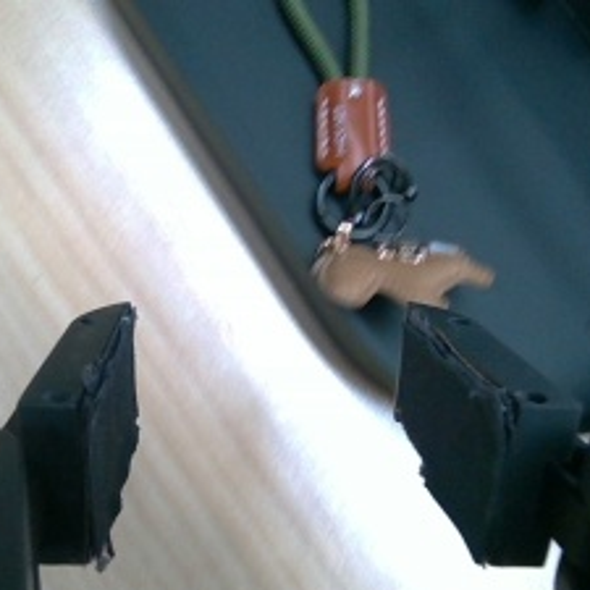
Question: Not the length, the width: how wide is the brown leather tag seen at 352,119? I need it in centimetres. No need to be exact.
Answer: about 3 cm

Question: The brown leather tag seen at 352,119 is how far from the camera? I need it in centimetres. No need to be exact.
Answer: about 21 cm

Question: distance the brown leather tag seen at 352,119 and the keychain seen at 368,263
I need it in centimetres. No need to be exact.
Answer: about 6 cm

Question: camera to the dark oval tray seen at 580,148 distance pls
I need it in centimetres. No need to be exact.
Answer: about 21 cm

